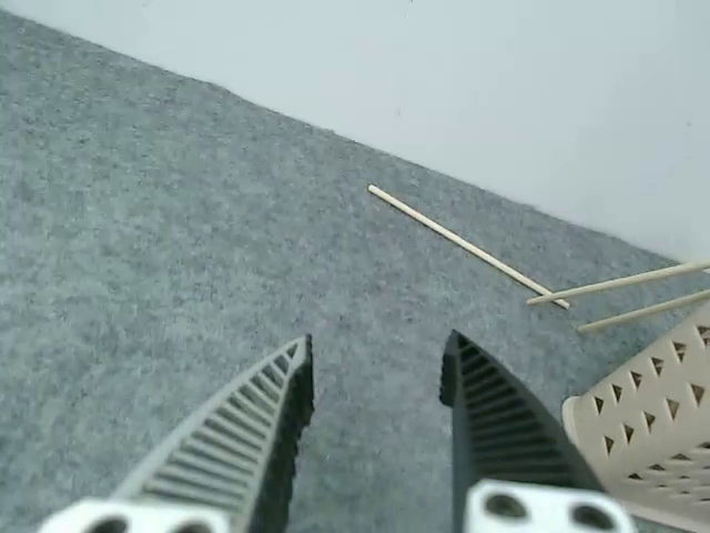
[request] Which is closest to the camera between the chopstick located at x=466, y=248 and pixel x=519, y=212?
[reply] The chopstick located at x=466, y=248.
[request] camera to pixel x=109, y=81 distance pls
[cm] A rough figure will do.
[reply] 40 cm.
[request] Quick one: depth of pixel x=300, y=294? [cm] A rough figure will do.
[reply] 33 cm.
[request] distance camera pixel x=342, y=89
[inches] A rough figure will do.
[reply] 18 in.
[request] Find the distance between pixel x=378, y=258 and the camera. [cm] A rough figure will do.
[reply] 38 cm.
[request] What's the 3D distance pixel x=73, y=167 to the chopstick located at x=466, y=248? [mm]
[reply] 297 mm.
